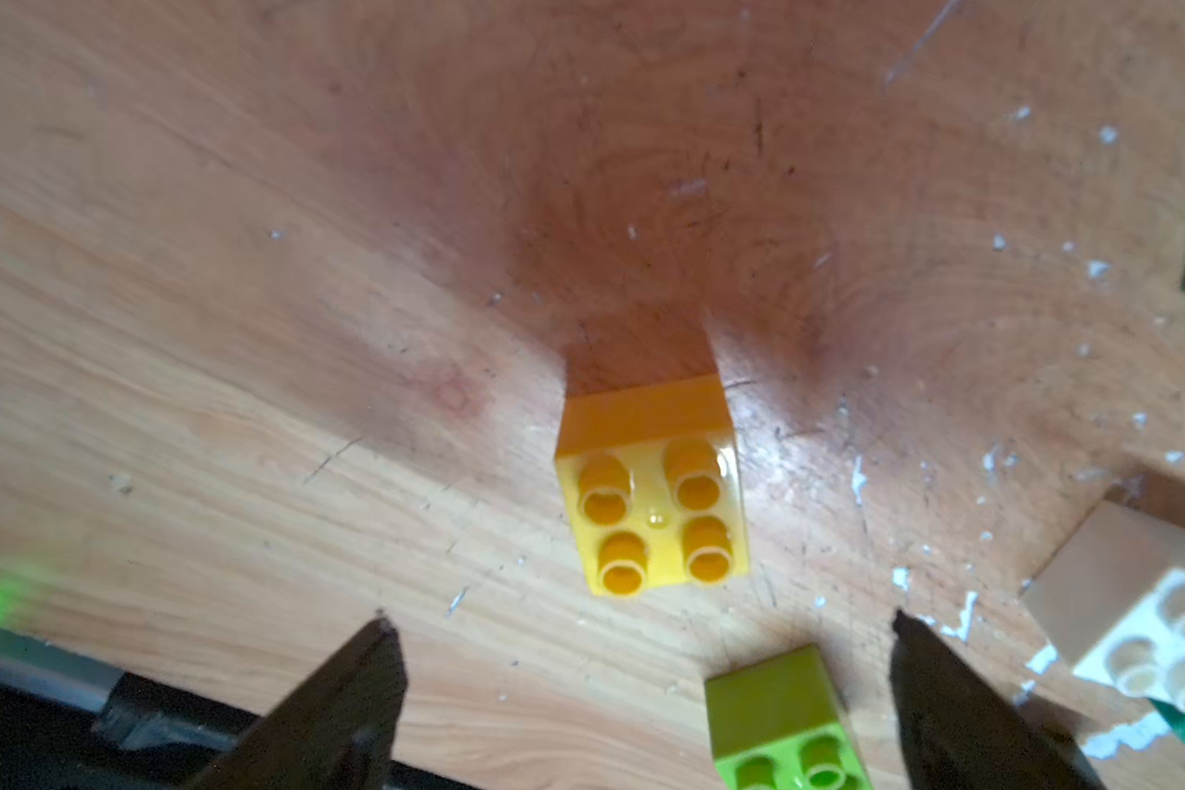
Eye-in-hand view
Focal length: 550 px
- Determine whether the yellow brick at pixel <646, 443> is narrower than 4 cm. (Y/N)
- Y
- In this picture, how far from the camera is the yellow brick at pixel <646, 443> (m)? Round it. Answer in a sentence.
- In this image, the depth of the yellow brick at pixel <646, 443> is roughly 0.09 m.
